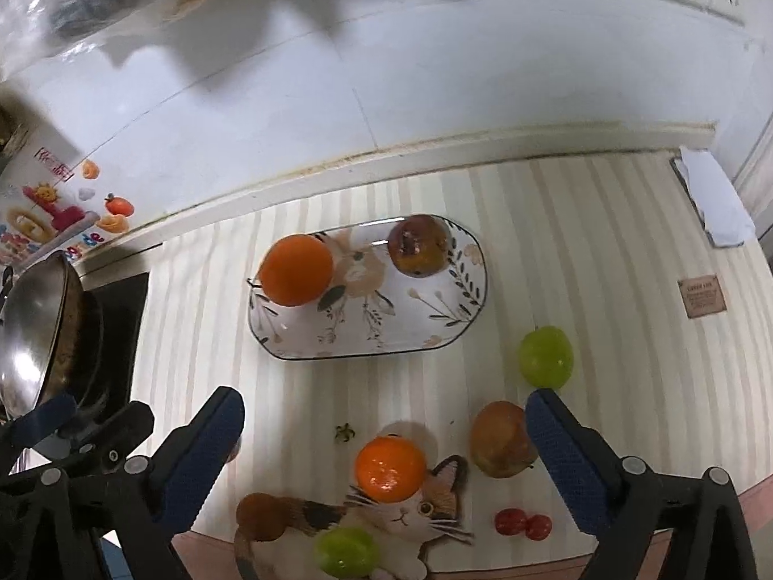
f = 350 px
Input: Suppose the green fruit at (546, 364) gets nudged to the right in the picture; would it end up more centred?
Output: no
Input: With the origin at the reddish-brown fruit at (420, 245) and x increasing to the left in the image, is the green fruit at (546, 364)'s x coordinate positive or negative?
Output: negative
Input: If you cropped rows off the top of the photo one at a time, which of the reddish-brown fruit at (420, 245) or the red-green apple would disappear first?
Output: the reddish-brown fruit
